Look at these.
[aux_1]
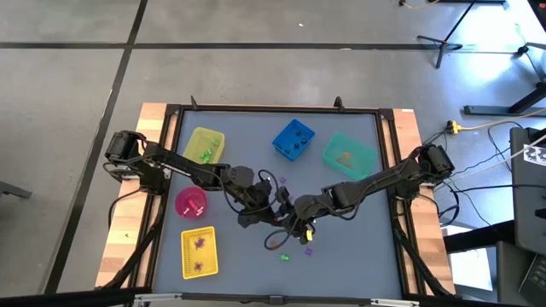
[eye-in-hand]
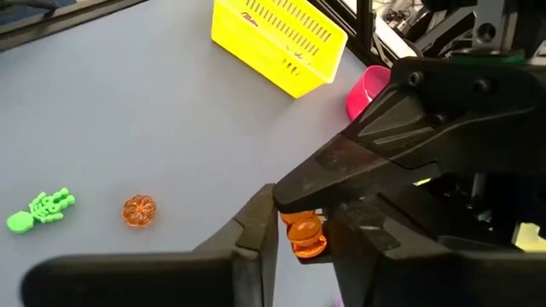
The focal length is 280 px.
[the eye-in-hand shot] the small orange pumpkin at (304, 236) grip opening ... 1.2 centimeters
